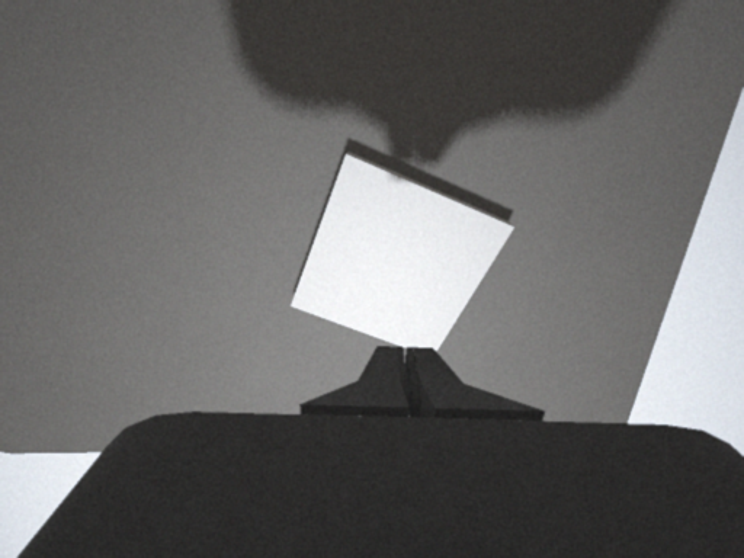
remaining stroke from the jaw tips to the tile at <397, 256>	3 inches
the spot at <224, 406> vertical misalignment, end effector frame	4 inches down
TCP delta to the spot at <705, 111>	5 inches to the right, then 3 inches up, then 3 inches forward
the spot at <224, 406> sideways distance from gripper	4 inches to the left
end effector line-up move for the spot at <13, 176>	8 inches to the left, then 2 inches up
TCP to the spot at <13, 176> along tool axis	3 inches
